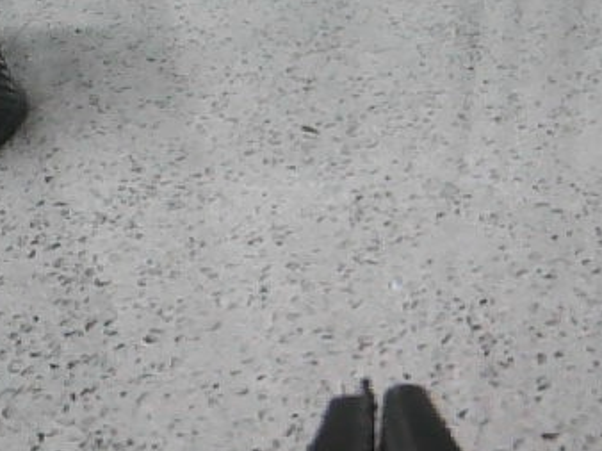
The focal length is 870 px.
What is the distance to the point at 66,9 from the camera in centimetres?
35.8

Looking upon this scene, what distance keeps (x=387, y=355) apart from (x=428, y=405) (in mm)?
78

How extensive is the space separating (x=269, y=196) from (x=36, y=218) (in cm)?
6.3

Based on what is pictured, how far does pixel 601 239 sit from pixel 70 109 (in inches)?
6.89

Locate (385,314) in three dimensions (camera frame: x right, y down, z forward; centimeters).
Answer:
(1.9, 2.0, 19.3)

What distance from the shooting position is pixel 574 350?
0.18m

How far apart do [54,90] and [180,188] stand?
8.3 cm

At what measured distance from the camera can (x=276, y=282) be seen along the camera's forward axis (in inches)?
8.17

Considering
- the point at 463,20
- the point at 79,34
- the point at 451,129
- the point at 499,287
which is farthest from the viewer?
the point at 79,34

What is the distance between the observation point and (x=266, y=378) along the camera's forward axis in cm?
18.4

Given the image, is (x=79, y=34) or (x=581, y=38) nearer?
(x=581, y=38)

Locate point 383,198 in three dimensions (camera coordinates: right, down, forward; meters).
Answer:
(0.022, -0.007, 0.228)

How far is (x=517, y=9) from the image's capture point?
12.12 inches

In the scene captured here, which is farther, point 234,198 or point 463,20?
point 463,20

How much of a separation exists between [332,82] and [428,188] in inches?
2.69

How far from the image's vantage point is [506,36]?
29.3 centimetres

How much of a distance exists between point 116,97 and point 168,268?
0.317ft

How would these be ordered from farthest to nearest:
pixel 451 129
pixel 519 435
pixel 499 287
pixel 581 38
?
1. pixel 581 38
2. pixel 451 129
3. pixel 499 287
4. pixel 519 435

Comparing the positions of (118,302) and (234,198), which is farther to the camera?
(234,198)

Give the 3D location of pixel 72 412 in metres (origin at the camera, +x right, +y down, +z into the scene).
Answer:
(-0.046, 0.038, 0.185)

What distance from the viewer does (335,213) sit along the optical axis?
226 millimetres

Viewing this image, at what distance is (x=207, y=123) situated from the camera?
27.2 centimetres

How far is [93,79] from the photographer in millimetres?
307
